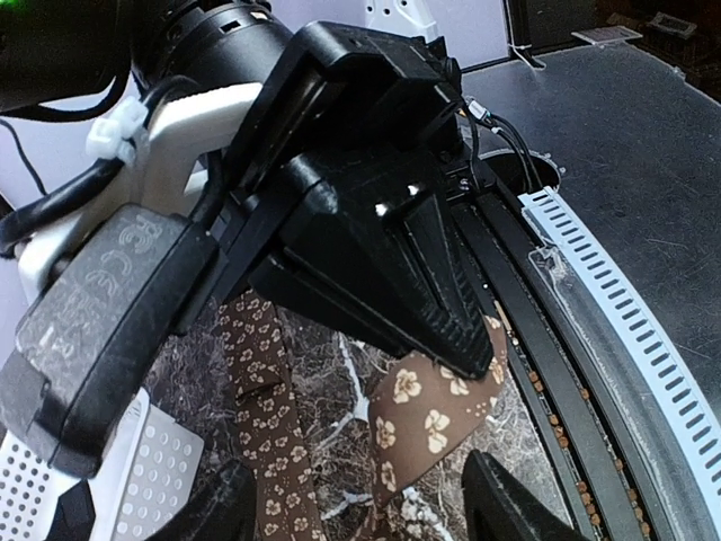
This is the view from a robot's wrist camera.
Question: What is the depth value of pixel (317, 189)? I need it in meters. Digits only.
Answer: 0.091

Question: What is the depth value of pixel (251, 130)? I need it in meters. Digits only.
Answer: 0.092

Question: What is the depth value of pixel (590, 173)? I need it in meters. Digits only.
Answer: 0.346

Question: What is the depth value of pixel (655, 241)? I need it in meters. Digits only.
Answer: 0.271

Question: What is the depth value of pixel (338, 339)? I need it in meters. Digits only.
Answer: 0.323

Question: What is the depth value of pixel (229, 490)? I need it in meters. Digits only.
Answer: 0.070

